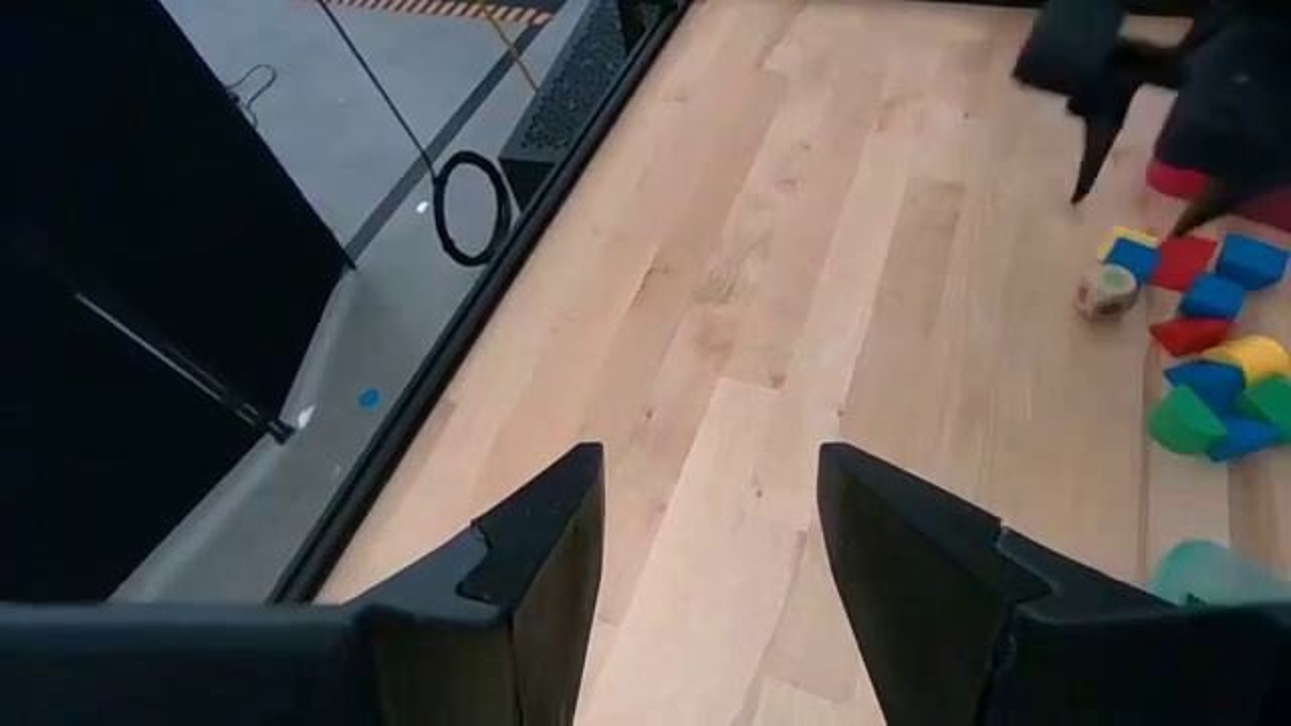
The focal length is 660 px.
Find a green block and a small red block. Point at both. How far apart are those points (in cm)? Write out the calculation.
Green block: pixel (1185, 426), depth: about 40.9 cm
Small red block: pixel (1185, 335), depth: about 45.3 cm
Difference in the image plane: about 7.0 cm
Depth difference = 45.3 - 40.9 = 4.4 cm
Distance = sqrt(difference in the image plane^2 + depth difference^2) = sqrt(7.0^2 + 4.4^2) = 8.3 cm
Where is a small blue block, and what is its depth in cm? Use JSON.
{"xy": [1213, 299], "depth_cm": 45.3}
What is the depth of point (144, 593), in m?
1.407
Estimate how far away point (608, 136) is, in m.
0.675
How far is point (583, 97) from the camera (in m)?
1.178
